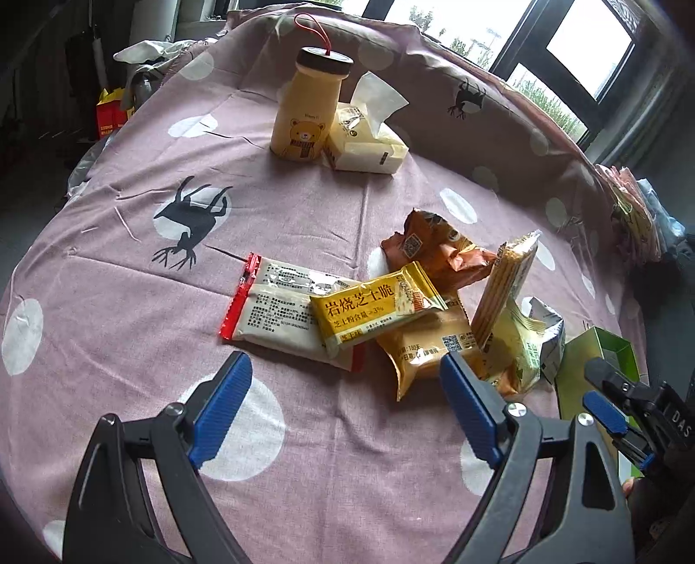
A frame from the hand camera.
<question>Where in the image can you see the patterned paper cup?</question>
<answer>Not in the image</answer>
